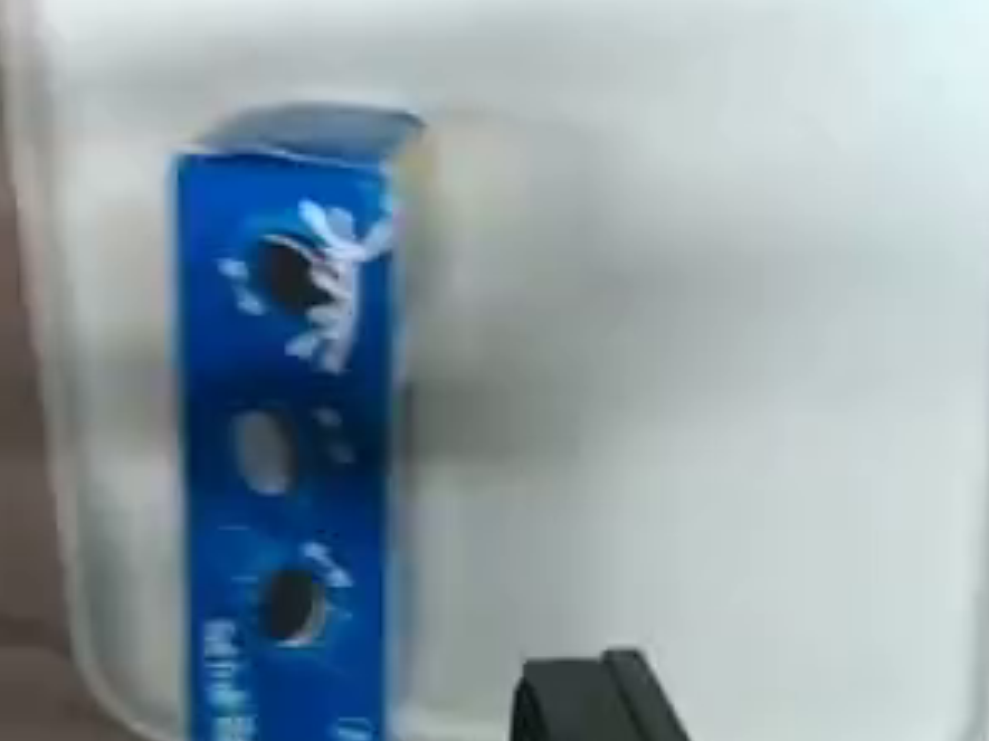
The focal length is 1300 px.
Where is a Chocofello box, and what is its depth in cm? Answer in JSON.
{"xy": [293, 212], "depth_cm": 30.3}
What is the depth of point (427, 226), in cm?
36.4
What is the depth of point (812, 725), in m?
0.374
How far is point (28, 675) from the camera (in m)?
0.443
